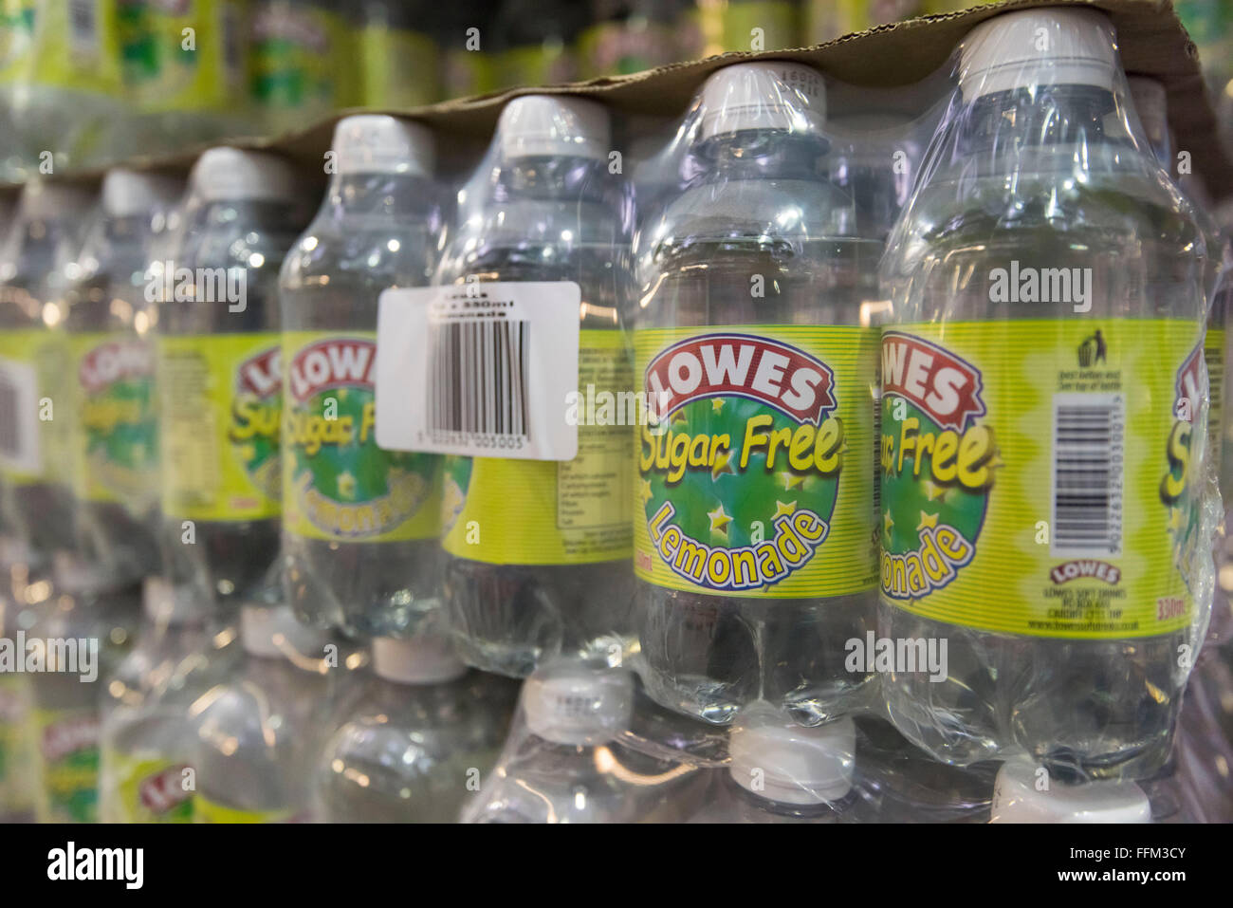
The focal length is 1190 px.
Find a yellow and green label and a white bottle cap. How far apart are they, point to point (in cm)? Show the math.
Yellow and green label: pixel (1042, 473), depth: about 23.3 cm
White bottle cap: pixel (1039, 50), depth: about 24.5 cm
Gap in the image plane: about 8.7 cm
Depth gap = 24.5 - 23.3 = 1.2 cm
Total distance = sqrt(gap in the image plane^2 + depth gap^2) = sqrt(8.7^2 + 1.2^2) = 8.8 cm
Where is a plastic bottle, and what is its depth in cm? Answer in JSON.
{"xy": [1046, 416], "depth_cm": 23.2}
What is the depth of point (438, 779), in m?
0.365
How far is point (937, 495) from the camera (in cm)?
24.3
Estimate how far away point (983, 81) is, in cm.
25.3
